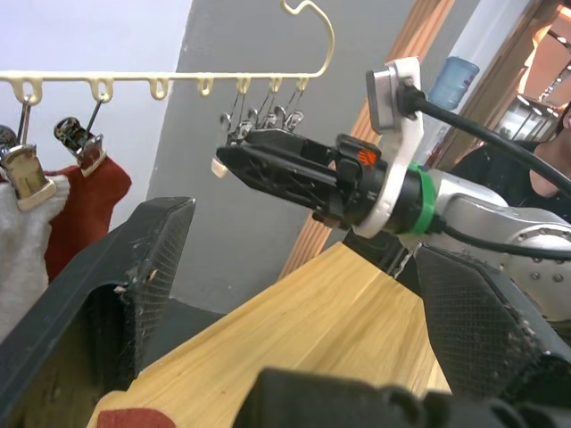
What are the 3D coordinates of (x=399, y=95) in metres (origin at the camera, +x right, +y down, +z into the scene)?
(0.064, -0.065, 0.194)

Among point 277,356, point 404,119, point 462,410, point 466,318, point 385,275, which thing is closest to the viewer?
point 462,410

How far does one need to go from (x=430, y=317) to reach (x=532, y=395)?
32mm

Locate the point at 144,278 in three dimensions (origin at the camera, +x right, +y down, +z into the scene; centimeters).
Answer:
(-2.5, 1.2, 6.4)

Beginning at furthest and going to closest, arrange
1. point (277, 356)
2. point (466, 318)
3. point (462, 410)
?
1. point (277, 356)
2. point (466, 318)
3. point (462, 410)

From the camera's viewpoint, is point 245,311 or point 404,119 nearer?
point 404,119

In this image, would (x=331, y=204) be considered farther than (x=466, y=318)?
Yes

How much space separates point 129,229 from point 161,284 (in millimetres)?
13

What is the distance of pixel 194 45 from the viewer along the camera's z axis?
88.5 centimetres

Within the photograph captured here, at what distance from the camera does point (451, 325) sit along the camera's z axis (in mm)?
83

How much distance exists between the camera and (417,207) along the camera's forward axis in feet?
0.741

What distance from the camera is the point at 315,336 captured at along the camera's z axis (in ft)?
1.535

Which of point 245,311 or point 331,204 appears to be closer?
point 331,204

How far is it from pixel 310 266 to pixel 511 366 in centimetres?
55.7

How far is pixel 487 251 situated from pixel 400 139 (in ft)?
0.294

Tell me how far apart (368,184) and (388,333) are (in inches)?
14.07

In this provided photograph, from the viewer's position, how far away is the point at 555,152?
31.15 inches

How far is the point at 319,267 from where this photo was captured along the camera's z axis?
619mm

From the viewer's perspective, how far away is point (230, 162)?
0.660ft

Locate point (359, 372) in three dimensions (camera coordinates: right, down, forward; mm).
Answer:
(91, 194, 426)

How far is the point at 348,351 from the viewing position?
0.454m

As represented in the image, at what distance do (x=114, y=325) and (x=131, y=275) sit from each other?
10 millimetres

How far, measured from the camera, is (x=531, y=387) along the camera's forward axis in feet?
0.200
